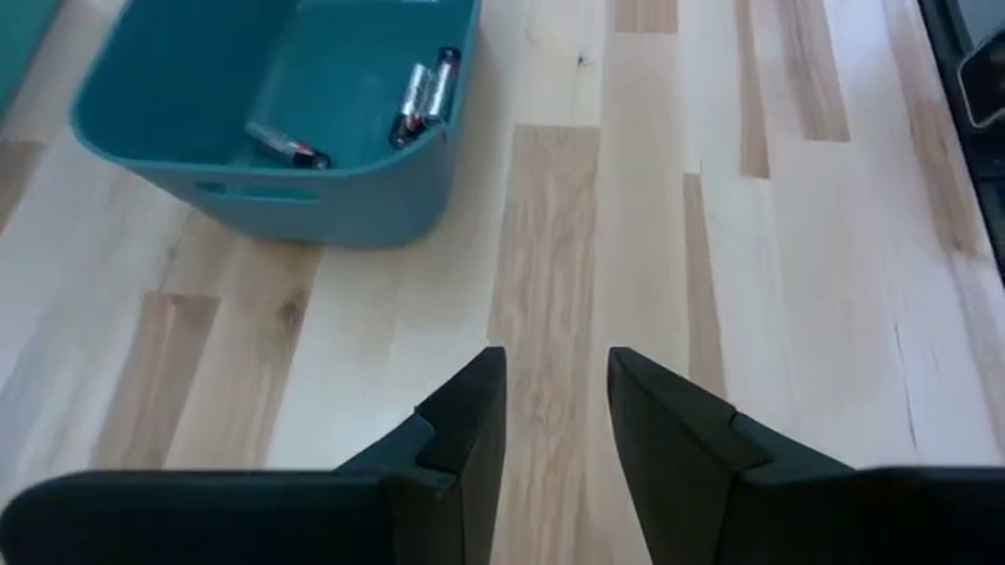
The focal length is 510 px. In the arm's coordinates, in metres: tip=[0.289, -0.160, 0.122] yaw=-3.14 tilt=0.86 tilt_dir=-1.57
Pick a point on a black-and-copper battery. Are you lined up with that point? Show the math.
Black-and-copper battery: at (294, 151)
Going straight down, the gripper lands at: (532, 470)
Offset right in the image ≈ -0.120 m
Offset up in the image ≈ 0.151 m
Image right, in the arm's axes = (cos(yaw), sin(yaw)) = (cos(-3.14), sin(-3.14)) = (-1.000, -0.002)
Image up, in the arm's axes = (-sin(yaw), cos(yaw)) = (0.002, -1.000)
Move = offset right · image right + offset up · image up = -0.120 · (-1.000, -0.002) + 0.151 · (0.002, -1.000) = (0.120, -0.151) m
Goal = tip + move = (0.289, -0.160) + (0.120, -0.151) = (0.409, -0.311) m
Length of the move = √(0.120² + (-0.151)²) = 0.193 m
Lined up (within 0.02 m)? 0.193 ≥ 0.02, so no
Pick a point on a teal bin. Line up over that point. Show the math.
Teal bin: at (211, 65)
Going straight down, the gripper lands at: (532, 470)
Offset right in the image ≈ -0.160 m
Offset up in the image ≈ 0.185 m
Image right, in the arm's axes = (cos(yaw), sin(yaw)) = (cos(-3.14), sin(-3.14)) = (-1.000, -0.002)
Image up, in the arm's axes = (-sin(yaw), cos(yaw)) = (0.002, -1.000)
Move = offset right · image right + offset up · image up = -0.160 · (-1.000, -0.002) + 0.185 · (0.002, -1.000) = (0.160, -0.185) m
Goal = tip + move = (0.289, -0.160) + (0.160, -0.185) = (0.449, -0.345) m
Length of the move = √(0.160² + (-0.185)²) = 0.245 m
Already lined up (within 0.02 m)? 0.245 ≥ 0.02, so no
